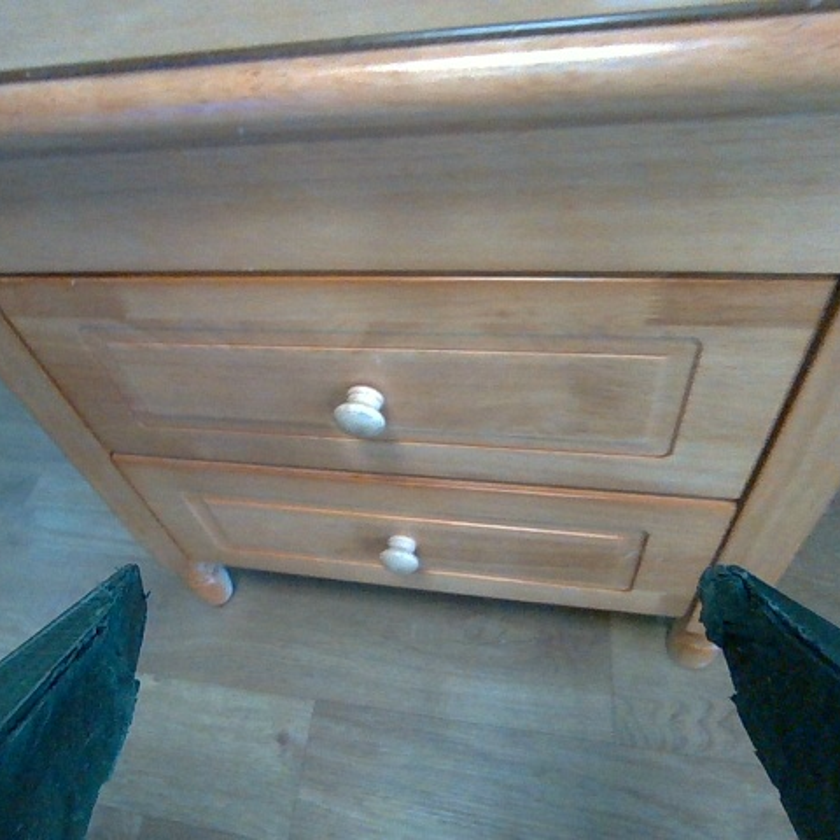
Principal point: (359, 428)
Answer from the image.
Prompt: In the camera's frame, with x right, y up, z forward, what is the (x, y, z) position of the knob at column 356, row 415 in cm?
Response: [-0.2, 0.6, 32.9]

